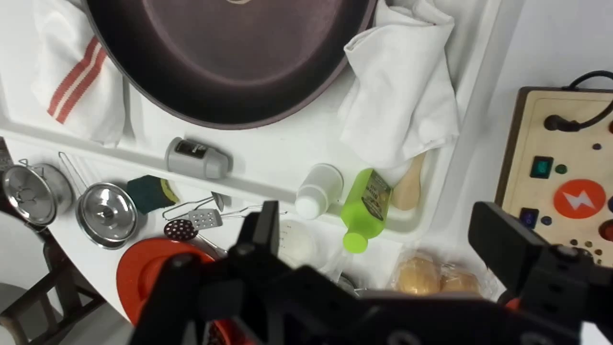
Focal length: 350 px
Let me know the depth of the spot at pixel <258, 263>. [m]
0.103 metres.

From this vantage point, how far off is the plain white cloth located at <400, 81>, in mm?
300 millimetres.

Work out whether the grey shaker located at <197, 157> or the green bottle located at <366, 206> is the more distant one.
The grey shaker.

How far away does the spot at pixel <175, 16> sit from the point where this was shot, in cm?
40.1 centimetres.

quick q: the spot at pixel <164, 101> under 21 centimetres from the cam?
No.

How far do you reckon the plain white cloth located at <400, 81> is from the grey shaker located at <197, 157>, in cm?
25.6 centimetres.

